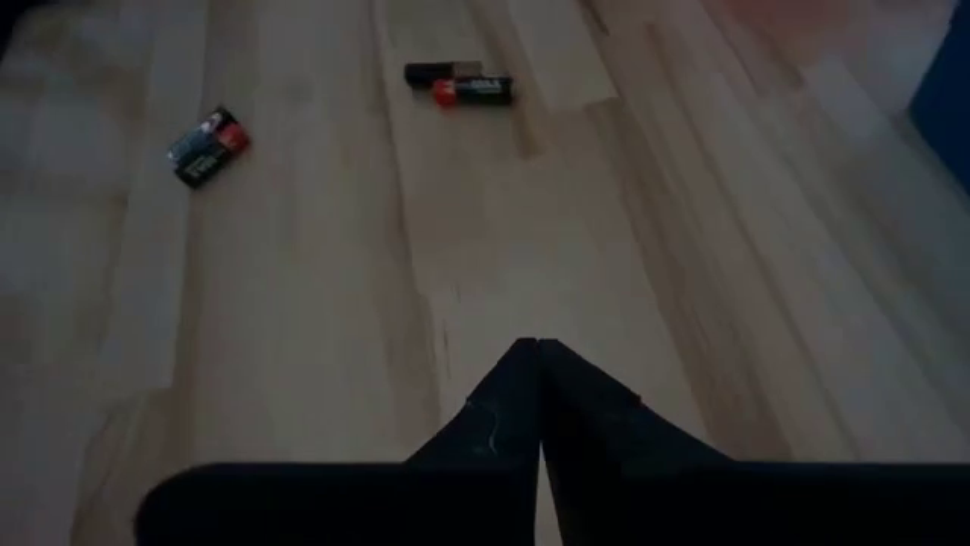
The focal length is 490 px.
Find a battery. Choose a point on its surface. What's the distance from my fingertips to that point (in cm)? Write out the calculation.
Where the fingertips would meet: at (537, 358), depth ≈ 10.9 cm
Battery: at (214, 143), depth ≈ 31.2 cm
Forward = object depth - fingertip depth = 31.2 - 10.9 = 20.3 cm
Right of the fingertips ≈ -18.7 cm
Down from the fingertips ≈ -10.3 cm
Straight-line distance = √(forward² + right² + down²) = √(20.3² + (-18.7)² + (-10.3)²) = 29.5 cm
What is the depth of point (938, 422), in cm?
18.7
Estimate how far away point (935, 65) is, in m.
0.22
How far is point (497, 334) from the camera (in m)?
0.23
